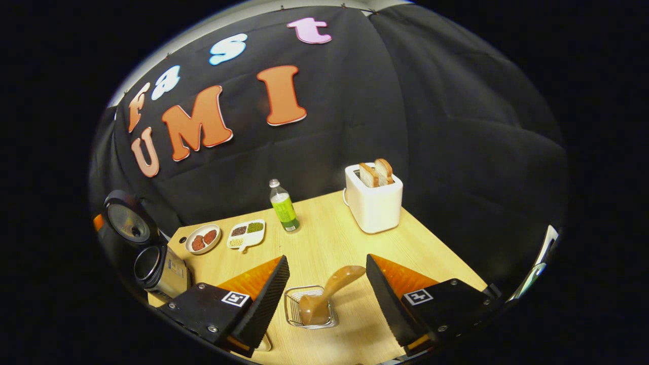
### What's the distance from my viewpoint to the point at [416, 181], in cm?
74.9 cm or so.

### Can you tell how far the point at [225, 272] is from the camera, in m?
Approximately 0.368 m.

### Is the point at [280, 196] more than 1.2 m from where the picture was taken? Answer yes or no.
no

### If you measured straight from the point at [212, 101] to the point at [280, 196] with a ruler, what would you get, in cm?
Looks like 55.1 cm.

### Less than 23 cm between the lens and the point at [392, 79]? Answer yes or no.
no

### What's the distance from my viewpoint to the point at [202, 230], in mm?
About 577 mm from the camera.

